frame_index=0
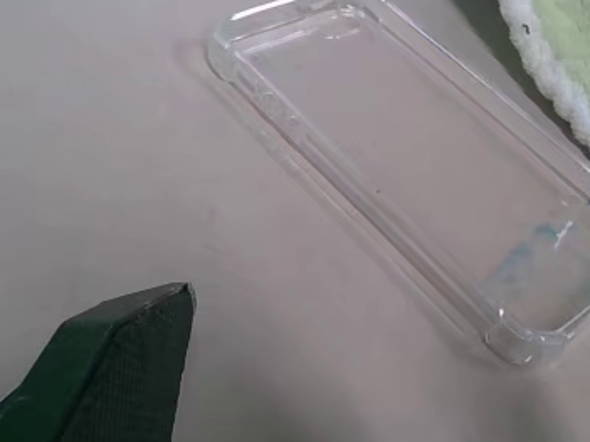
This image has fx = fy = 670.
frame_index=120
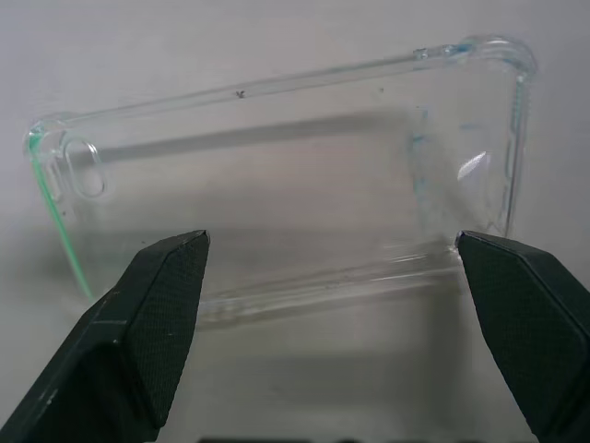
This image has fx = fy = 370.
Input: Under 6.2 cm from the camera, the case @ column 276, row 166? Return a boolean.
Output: False
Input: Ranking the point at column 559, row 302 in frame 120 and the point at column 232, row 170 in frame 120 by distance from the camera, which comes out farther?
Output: Looking at the point at column 559, row 302 in frame 120 and the point at column 232, row 170 in frame 120, the one further back is the point at column 232, row 170 in frame 120.
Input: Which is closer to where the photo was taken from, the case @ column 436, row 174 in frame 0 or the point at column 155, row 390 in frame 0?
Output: Of the case @ column 436, row 174 in frame 0 and the point at column 155, row 390 in frame 0, the one in front from the camera's view is the point at column 155, row 390 in frame 0.
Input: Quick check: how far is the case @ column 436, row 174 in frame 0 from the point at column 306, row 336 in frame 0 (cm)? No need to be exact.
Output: The Euclidean distance from the case @ column 436, row 174 in frame 0 to the point at column 306, row 336 in frame 0 measures 6 cm.
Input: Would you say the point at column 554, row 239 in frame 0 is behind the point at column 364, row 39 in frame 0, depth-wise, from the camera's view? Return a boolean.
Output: False
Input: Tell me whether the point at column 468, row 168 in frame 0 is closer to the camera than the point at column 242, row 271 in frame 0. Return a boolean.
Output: False
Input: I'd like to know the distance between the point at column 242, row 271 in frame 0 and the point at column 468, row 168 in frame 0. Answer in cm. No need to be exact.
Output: distance from the point at column 242, row 271 in frame 0 to the point at column 468, row 168 in frame 0 is roughly 7 cm
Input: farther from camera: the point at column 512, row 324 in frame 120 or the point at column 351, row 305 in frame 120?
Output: Of the pair the point at column 512, row 324 in frame 120 and the point at column 351, row 305 in frame 120, the one farther out is the point at column 351, row 305 in frame 120.
